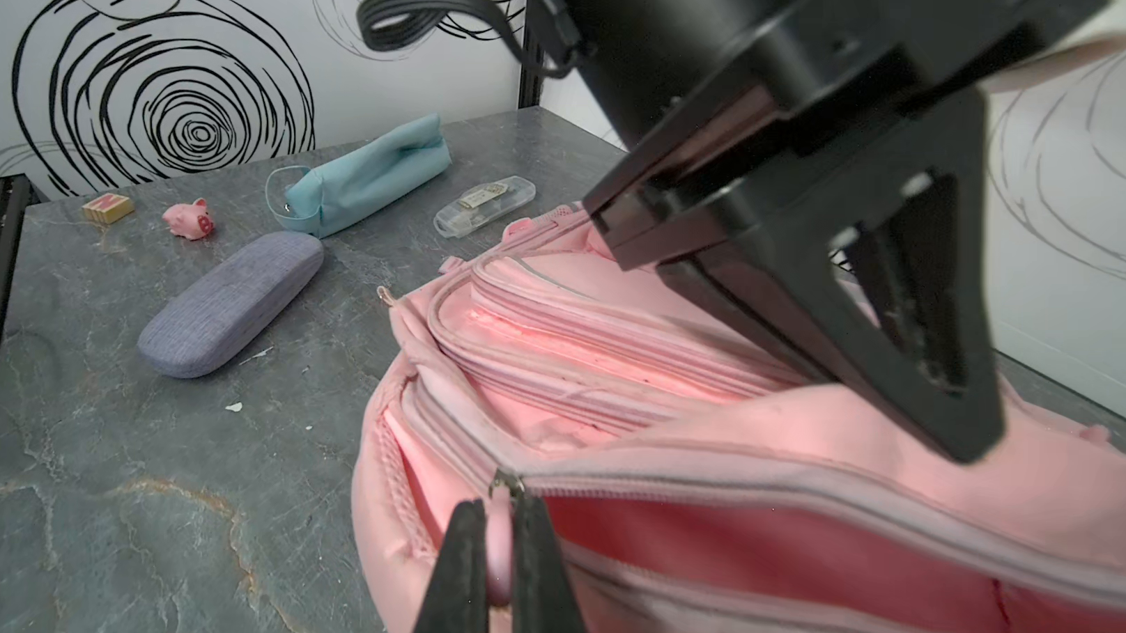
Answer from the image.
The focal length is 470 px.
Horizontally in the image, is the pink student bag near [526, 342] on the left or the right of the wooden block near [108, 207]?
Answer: Right
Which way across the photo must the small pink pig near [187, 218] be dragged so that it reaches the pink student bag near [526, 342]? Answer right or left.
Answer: Right
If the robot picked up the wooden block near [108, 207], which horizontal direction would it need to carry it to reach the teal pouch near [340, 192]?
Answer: Right
